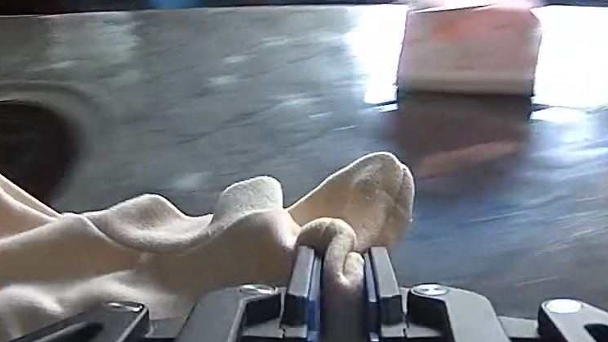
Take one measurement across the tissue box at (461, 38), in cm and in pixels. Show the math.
True span: about 10.1 cm
Endpoints: (403, 36), (539, 42)
Apparent span = sqrt((539 - 403)^2 + (42 - 36)^2) = 136 px
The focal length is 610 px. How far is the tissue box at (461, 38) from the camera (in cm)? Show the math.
Depth = focal length * true span / apparent span = 610 * 10.1 / 136 = 45.3 cm
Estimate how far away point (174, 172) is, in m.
0.38
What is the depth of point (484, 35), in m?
0.44
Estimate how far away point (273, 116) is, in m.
0.44
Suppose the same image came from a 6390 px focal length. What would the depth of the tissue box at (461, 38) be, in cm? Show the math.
Depth = focal length * true span / apparent span = 6390 * 10.1 / 136 = 474.6 cm
